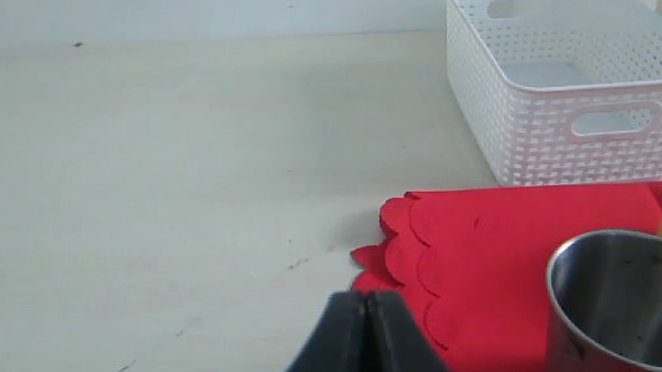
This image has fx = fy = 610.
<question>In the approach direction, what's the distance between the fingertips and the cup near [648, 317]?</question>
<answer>14.8 centimeters.</answer>
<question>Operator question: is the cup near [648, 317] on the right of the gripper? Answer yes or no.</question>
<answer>Yes.</answer>
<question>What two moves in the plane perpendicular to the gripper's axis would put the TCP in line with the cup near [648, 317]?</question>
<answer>Right: 13.3 centimeters, down: 9.4 centimeters.</answer>
